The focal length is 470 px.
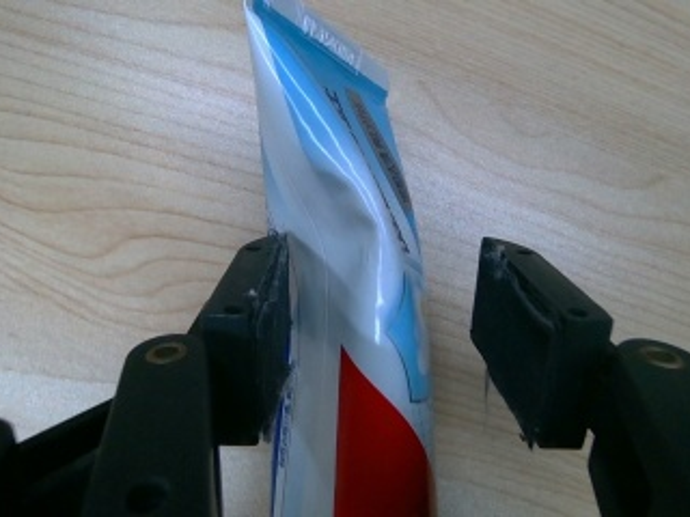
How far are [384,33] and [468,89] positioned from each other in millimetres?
30

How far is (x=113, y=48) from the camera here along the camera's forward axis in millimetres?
132

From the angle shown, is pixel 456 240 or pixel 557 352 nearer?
pixel 557 352

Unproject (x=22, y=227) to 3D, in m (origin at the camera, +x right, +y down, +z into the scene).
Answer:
(-0.086, -0.008, 0.125)

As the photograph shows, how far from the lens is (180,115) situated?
0.429ft

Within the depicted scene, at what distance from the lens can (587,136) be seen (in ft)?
0.446

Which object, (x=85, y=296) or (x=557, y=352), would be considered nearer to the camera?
(x=557, y=352)

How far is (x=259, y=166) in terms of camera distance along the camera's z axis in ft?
0.426

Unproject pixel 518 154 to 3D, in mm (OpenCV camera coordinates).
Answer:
(50, -30, 134)

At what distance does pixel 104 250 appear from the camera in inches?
4.91

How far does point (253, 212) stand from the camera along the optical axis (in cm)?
12.8

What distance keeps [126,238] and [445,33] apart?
0.108 meters

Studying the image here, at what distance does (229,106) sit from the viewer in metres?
0.132

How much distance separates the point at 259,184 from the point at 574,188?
89 millimetres

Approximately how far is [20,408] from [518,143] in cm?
15.2

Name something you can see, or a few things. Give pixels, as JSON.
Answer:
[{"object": "toothpaste tube", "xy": [352, 216]}]

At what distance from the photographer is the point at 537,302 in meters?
0.077

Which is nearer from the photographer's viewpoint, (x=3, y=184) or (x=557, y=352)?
(x=557, y=352)
